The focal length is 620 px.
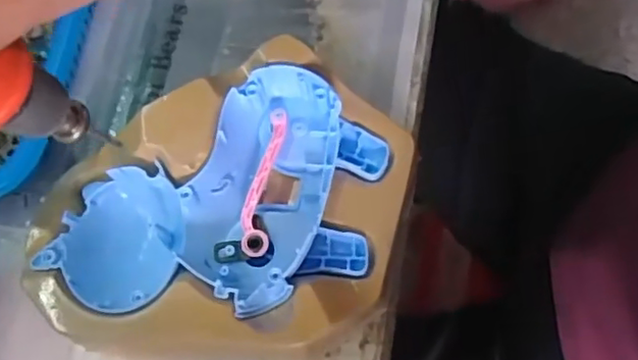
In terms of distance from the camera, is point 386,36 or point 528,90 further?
point 528,90

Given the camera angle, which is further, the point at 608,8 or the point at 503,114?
the point at 608,8

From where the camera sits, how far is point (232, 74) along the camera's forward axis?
0.338 metres

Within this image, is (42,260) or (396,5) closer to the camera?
(42,260)

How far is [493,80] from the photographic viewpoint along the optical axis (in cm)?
56.6

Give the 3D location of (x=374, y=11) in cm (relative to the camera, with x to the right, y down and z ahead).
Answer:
(3.5, -10.7, 39.8)

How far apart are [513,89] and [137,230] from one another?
0.379 metres

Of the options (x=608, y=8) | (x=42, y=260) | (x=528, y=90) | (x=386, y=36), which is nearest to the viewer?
(x=42, y=260)

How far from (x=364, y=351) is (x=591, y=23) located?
1.090 m

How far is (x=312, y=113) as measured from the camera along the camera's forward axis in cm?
33.7

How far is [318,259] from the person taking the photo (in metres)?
0.316

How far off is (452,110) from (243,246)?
31.8cm

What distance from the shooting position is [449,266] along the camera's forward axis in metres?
0.933

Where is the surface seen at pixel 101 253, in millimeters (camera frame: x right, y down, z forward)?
(-110, 37, 311)

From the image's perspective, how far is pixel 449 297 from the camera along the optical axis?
2.971 ft

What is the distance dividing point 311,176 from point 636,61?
3.470 feet

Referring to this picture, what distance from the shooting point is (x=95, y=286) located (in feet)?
0.989

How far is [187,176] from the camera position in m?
0.310

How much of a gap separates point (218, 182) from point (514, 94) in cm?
34.1

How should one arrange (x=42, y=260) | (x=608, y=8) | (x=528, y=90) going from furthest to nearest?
1. (x=608, y=8)
2. (x=528, y=90)
3. (x=42, y=260)

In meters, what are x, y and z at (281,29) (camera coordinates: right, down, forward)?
(-0.024, -0.097, 0.401)

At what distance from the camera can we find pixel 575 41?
122.4 centimetres

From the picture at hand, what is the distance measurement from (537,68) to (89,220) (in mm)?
415
